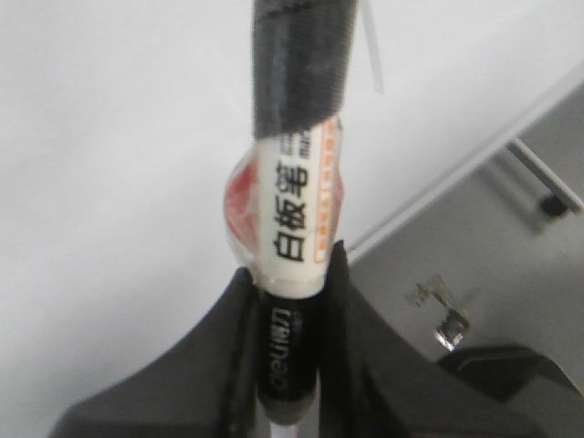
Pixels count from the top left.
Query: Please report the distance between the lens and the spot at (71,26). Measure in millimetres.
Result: It's about 207 mm away.
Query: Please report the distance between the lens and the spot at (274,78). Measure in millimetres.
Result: Looks like 81 mm.
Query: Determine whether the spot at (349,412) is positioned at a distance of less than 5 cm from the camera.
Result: no
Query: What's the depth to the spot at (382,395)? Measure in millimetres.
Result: The depth is 63 mm.
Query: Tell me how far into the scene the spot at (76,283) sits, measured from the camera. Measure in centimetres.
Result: 27.1 cm.
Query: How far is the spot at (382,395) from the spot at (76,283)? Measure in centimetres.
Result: My estimate is 25.3 cm.
